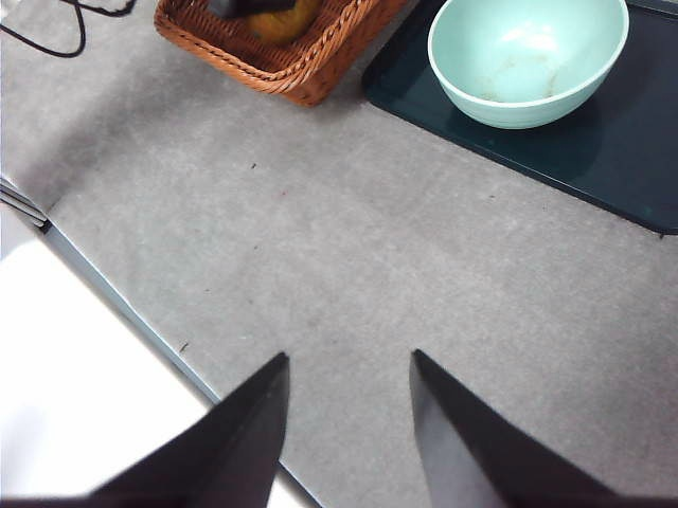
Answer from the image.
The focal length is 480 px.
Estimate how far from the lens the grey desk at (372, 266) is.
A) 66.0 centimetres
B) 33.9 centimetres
B
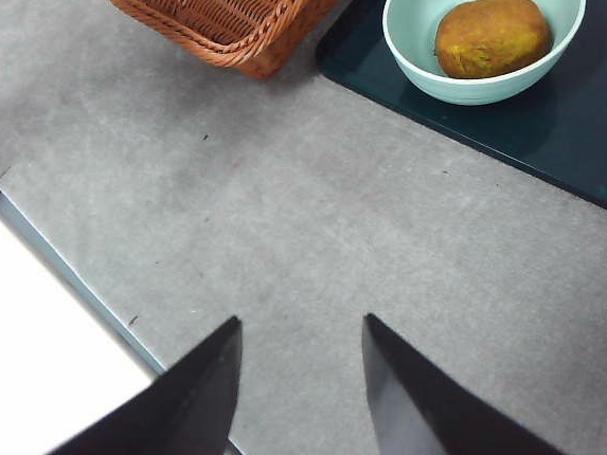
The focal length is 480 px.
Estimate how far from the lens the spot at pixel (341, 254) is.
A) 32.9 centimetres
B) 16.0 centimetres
A
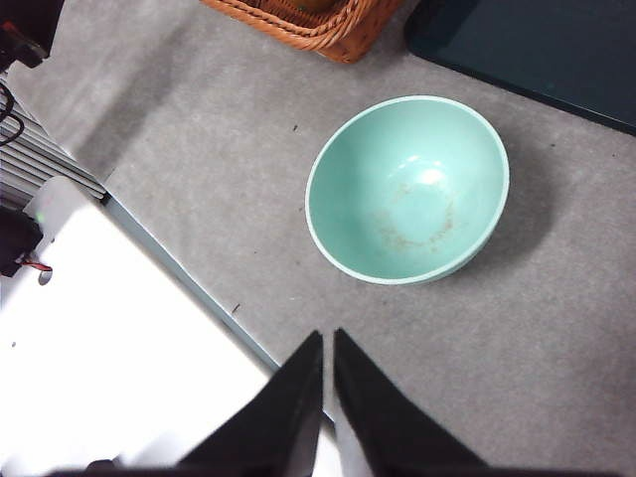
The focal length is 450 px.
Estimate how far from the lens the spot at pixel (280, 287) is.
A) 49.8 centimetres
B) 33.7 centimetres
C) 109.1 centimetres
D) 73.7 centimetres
B
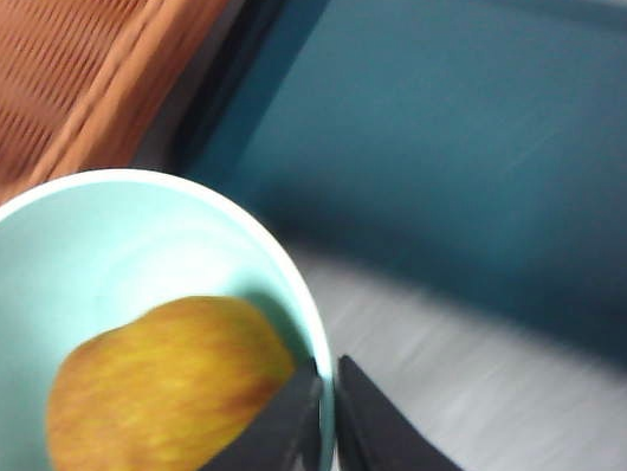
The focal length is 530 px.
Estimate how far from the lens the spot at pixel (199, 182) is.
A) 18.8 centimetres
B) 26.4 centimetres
B
